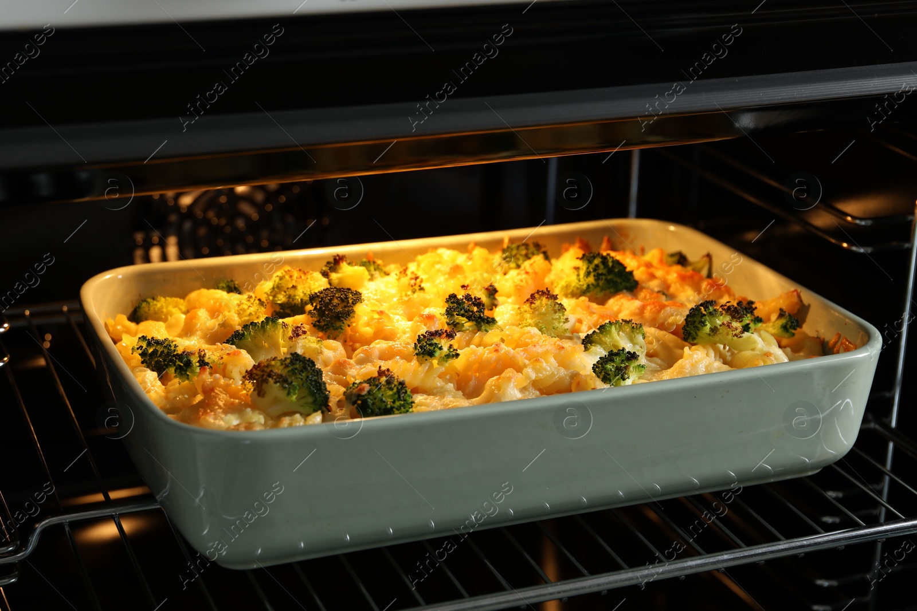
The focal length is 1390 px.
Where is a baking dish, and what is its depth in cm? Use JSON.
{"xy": [482, 439], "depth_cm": 53.9}
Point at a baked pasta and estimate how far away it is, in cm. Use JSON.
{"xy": [447, 331], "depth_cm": 61.6}
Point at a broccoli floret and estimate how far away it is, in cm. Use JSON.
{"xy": [288, 386], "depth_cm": 54.6}
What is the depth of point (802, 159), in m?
0.704
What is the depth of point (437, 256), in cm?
70.3
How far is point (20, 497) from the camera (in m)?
0.681
